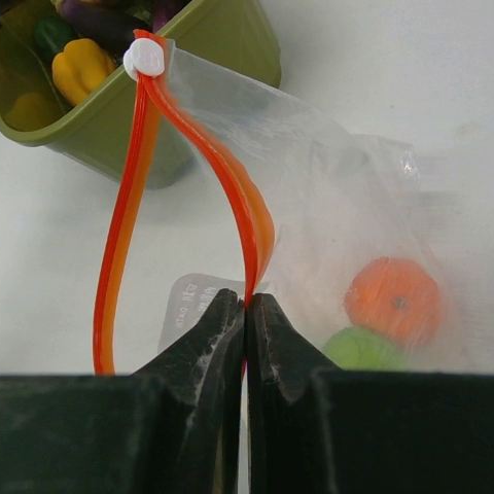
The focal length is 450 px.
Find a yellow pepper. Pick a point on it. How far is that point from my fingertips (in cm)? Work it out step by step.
Where the fingertips would meet: pixel (245, 299), depth ≈ 14.9 cm
Yellow pepper: pixel (84, 66), depth ≈ 51.1 cm
Forward = object depth − fingertip depth = 51.1 − 14.9 = 36.2 cm
Right of the fingertips ≈ -19.2 cm
Down from the fingertips ≈ -22.5 cm
Straight-line distance = √(forward² + right² + down²) = √(36.2² + (-19.2)² + (-22.5)²) = 46.7 cm
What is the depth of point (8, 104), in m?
0.444
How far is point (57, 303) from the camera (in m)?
0.533
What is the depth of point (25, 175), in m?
0.628
